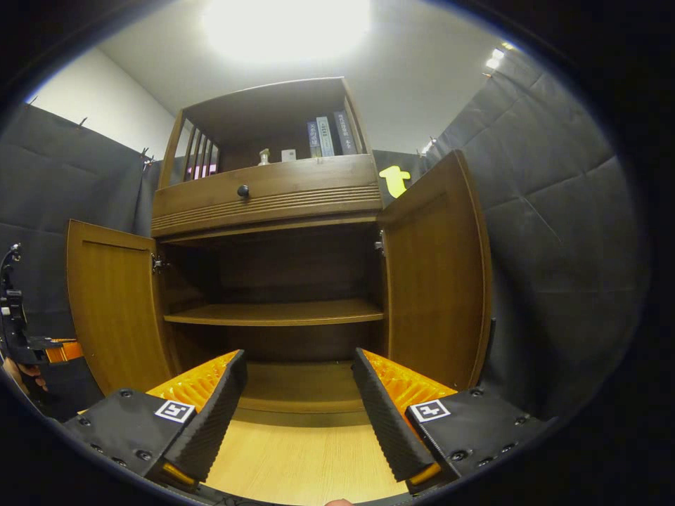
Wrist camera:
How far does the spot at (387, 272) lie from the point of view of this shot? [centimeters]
Looks like 41.8 cm.
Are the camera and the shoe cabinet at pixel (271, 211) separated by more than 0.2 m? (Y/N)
Y
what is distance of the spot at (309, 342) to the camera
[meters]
The depth is 0.788 m.
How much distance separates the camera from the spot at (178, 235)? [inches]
Roughly 16.9 in from the viewpoint.
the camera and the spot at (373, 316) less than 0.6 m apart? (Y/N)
Y
